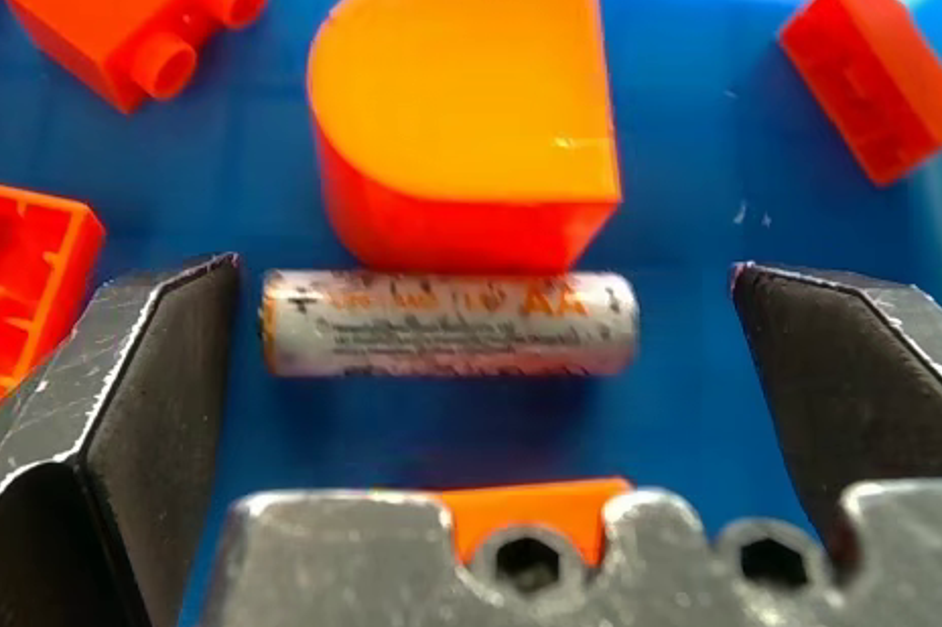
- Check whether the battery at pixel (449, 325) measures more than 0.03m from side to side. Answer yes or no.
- no
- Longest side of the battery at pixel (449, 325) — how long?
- approximately 0.050m
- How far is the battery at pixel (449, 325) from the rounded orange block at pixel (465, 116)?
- approximately 0.028m
